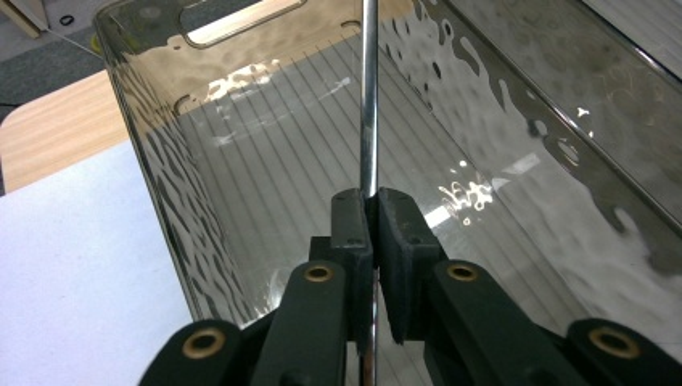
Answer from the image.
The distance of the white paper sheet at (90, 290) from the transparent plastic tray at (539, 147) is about 24.4 centimetres.
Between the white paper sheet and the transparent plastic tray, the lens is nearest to the transparent plastic tray.
